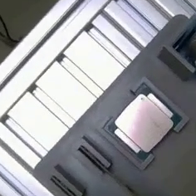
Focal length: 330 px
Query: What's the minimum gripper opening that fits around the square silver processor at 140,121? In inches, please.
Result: approximately 1.9 inches
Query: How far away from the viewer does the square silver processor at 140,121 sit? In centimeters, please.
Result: approximately 29.3 centimeters
